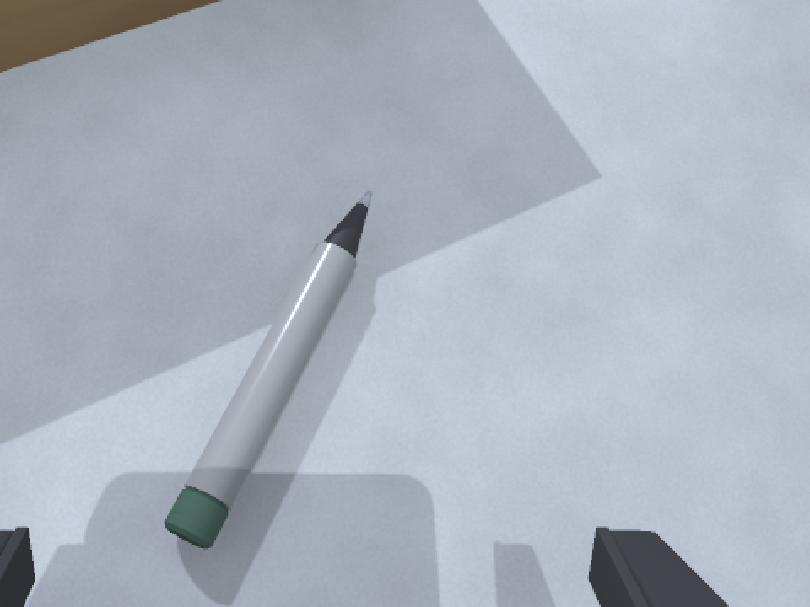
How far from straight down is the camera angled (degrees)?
25°
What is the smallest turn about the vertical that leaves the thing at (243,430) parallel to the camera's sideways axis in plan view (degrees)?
67°
